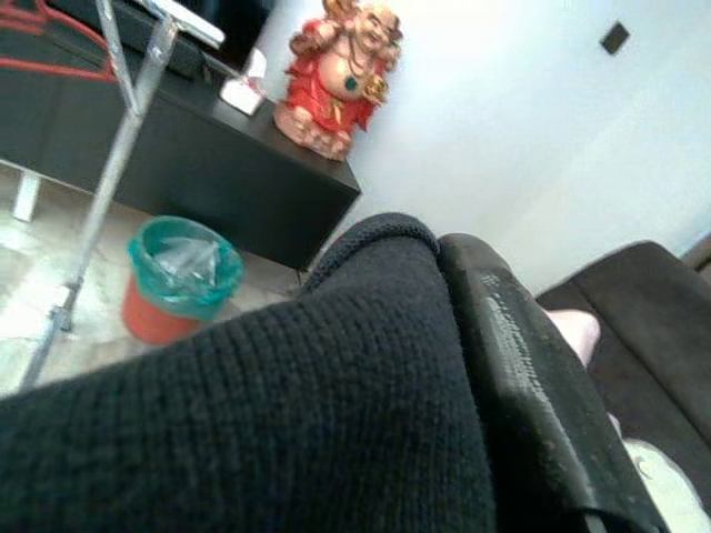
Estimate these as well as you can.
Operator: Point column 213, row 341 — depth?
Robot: 2.7 inches
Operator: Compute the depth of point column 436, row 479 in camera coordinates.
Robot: 2.7 inches
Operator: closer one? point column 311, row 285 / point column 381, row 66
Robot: Point column 311, row 285
